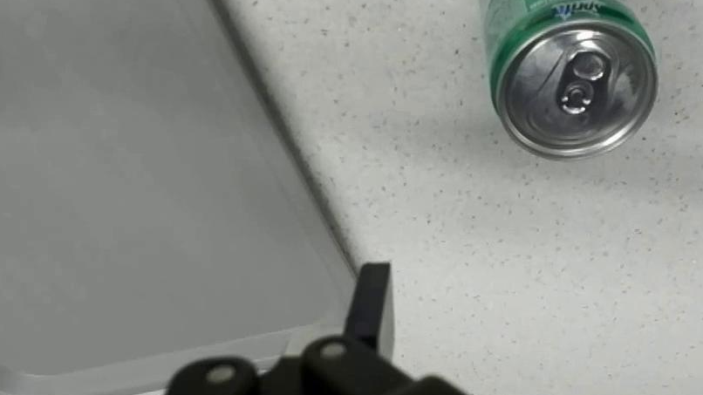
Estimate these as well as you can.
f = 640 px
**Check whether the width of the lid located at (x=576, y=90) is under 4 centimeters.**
No

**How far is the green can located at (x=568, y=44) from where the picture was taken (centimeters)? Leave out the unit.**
20.4

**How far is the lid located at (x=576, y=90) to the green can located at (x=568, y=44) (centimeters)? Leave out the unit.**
1.7

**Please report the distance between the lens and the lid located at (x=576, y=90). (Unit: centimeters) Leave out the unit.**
21.3

